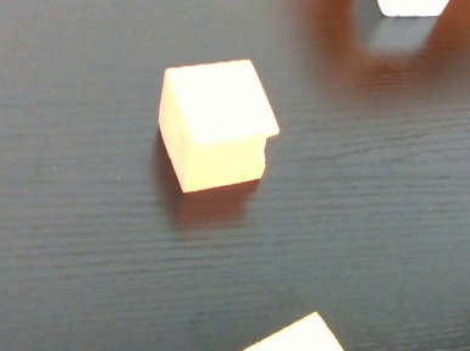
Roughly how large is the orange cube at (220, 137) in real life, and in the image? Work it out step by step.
Actual span ≈ 5.1 cm
Opposite edges: (207, 63), (229, 184)
Span in pixels = √((229 − 207)² + (184 − 63)²) = 123 px
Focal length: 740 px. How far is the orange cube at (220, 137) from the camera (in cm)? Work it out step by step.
Distance from the camera = focal length × actual span ÷ span in pixels = 740 × 5.1 ÷ 123 = 30.7 cm
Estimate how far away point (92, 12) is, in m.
0.351
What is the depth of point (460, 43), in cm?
41.1
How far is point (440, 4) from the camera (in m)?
0.409
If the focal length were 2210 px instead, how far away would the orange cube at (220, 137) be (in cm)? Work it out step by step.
Distance from the camera = focal length × actual span ÷ span in pixels = 2210 × 5.1 ÷ 123 = 91.6 cm
